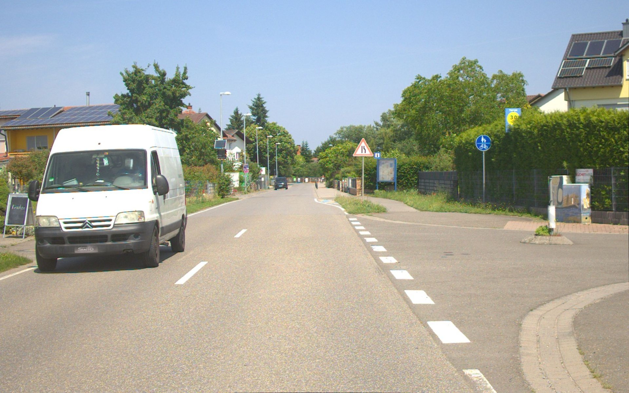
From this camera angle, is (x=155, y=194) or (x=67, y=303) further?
(x=155, y=194)

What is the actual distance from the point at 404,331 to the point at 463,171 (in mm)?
45107

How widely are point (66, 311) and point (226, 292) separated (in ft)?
7.93

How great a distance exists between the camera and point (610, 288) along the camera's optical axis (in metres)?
15.2

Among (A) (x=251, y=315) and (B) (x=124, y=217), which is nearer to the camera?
(A) (x=251, y=315)

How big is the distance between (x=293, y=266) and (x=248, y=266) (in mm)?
740

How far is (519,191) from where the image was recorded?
132 feet

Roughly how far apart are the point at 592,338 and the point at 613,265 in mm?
9203

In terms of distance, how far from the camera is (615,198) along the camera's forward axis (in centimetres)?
3254

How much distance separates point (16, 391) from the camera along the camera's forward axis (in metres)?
7.92

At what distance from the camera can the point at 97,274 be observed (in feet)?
57.5

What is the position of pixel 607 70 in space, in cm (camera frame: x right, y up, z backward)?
(1930, 794, -7342)

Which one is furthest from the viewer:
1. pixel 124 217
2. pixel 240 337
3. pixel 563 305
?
pixel 124 217

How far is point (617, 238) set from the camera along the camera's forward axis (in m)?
26.1

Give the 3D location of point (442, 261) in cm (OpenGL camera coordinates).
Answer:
(222, -117, -1915)

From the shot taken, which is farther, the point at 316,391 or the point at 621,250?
the point at 621,250

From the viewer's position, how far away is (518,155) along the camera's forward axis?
40.0 m

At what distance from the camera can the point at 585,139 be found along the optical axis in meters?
33.9

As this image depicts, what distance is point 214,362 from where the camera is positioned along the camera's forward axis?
9.04 meters

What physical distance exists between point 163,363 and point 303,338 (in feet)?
5.79

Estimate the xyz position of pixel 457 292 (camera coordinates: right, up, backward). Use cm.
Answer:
(188, -128, -1451)

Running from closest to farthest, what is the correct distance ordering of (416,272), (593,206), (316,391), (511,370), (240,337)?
(316,391), (511,370), (240,337), (416,272), (593,206)

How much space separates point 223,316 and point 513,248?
12.1 meters
